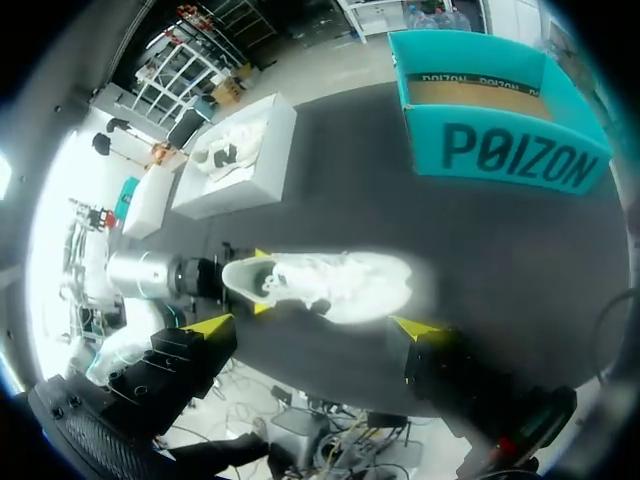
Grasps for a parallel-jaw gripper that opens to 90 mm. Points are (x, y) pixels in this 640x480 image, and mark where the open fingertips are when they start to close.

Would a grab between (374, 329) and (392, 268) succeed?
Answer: No

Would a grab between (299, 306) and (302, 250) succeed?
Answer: Yes

